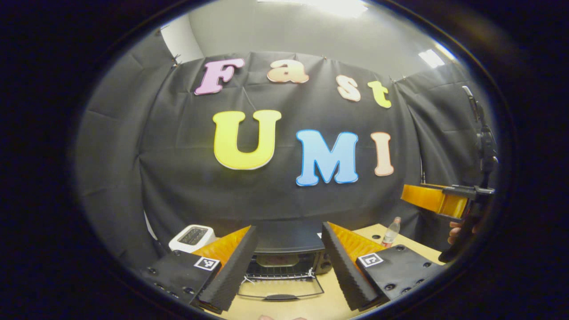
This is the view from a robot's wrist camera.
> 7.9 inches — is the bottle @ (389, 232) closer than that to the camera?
No.
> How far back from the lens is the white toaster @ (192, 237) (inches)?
About 15.4 inches.
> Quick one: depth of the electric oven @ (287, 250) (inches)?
About 13.7 inches.
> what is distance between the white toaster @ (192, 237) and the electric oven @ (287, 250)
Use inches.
About 14.4 inches.
